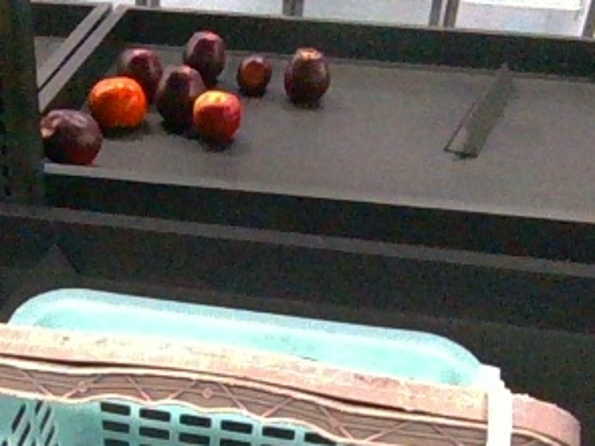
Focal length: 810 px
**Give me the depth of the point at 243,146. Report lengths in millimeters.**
1289 millimeters from the camera.

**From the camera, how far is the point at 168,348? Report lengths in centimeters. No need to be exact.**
Somewhere near 29 centimeters.

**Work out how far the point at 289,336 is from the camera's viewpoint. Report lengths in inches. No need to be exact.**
Around 20 inches.

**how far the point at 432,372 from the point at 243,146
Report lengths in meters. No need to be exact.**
~0.84 meters

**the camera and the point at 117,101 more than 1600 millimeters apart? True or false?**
false

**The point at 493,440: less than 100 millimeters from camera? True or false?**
false

